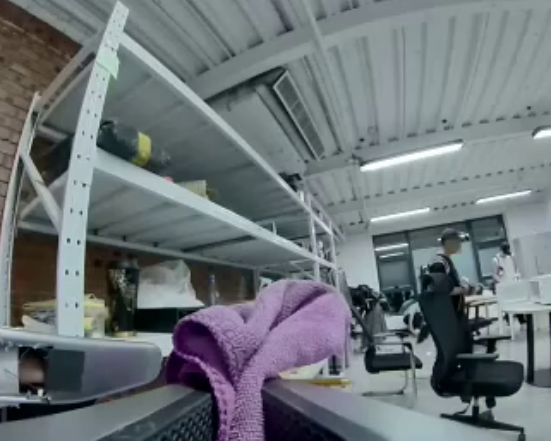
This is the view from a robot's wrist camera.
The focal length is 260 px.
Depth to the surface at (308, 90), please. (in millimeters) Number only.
2279
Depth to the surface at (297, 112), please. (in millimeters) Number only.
2149
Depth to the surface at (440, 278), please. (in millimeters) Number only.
1649
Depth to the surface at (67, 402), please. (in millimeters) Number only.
85
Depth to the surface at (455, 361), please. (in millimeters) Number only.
1319
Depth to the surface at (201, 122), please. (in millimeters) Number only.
1012
